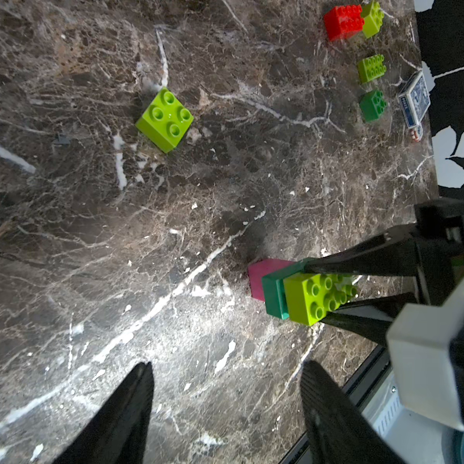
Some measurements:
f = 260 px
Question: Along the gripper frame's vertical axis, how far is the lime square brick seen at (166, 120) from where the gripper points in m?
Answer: Up 0.065 m.

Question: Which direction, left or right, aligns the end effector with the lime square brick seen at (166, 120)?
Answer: Left.

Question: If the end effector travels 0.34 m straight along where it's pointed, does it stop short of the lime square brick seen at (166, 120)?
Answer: No.

